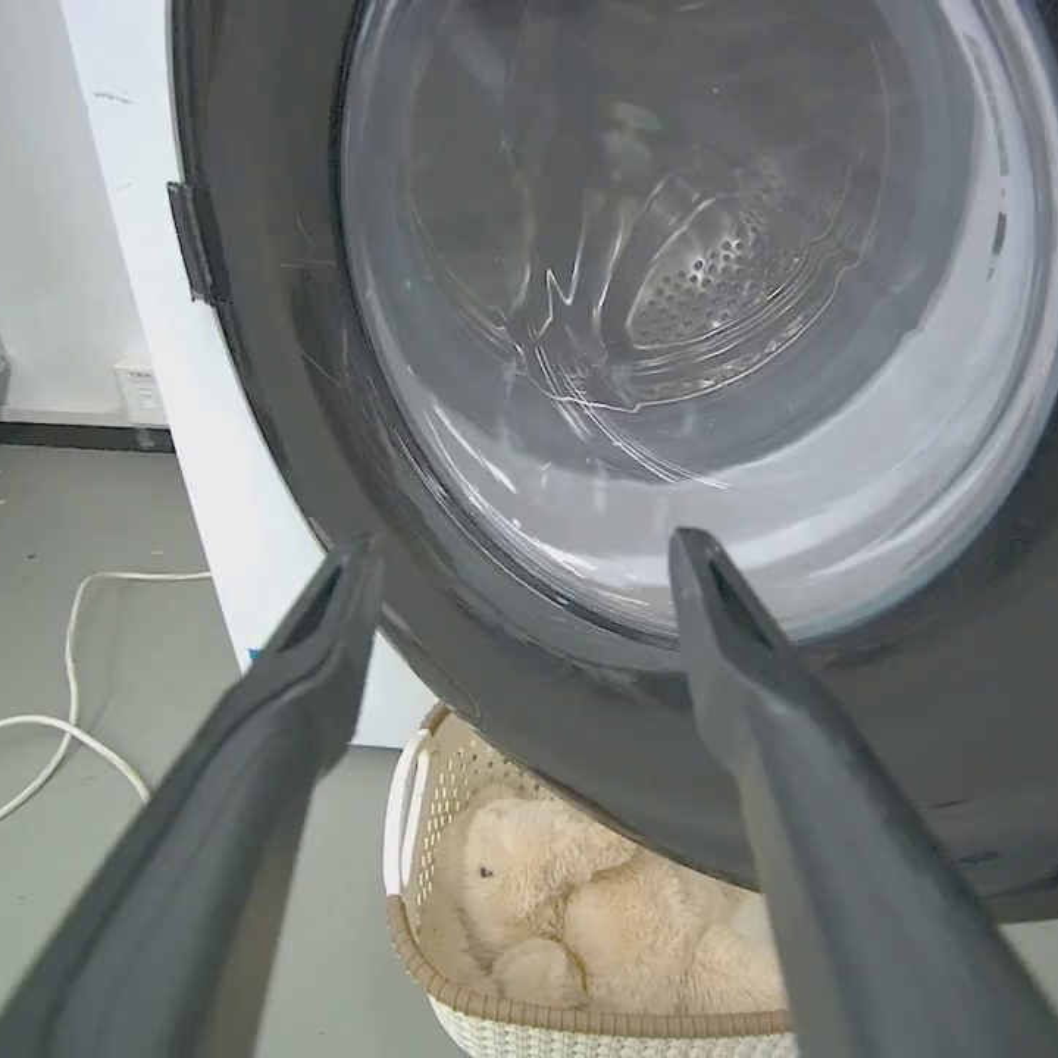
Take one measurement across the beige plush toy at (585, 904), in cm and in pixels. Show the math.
Real size ≈ 17.7 cm
Edges: (458, 895), (735, 916)
Apparent size = √((735 − 458)² + (916 − 895)²) = 278 px
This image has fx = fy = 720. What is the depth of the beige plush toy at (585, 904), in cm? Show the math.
Depth = focal length × real size ÷ apparent size = 720 × 17.7 ÷ 278 = 45.8 cm
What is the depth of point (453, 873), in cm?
46.6
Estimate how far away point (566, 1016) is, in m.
0.36
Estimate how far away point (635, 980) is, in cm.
42.2
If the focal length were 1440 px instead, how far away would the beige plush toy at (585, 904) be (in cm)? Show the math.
Depth = focal length × real size ÷ apparent size = 1440 × 17.7 ÷ 278 = 91.7 cm
